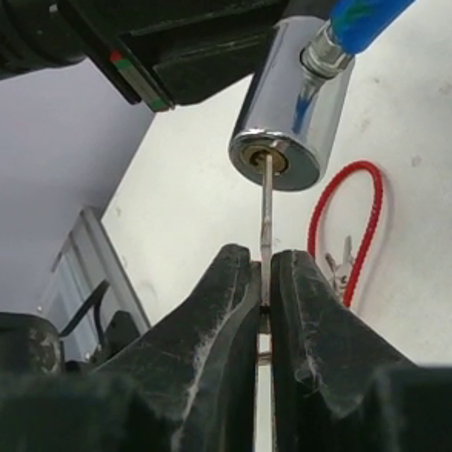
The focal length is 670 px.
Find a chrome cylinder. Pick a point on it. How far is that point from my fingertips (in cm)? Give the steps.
Where the fingertips would meet: pixel (264, 263), depth ≈ 14.9 cm
Chrome cylinder: pixel (289, 117), depth ≈ 16.1 cm
Ahead = object depth - fingertip depth = 16.1 - 14.9 = 1.2 cm
Right of the fingertips ≈ 0.6 cm
Down from the fingertips ≈ -3.4 cm
Straight-line distance = √(ahead² + right² + down²) = √(1.2² + 0.6² + (-3.4)²) = 3.7 cm
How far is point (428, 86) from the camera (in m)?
0.41
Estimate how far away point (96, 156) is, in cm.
74.8
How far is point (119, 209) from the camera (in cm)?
70.3
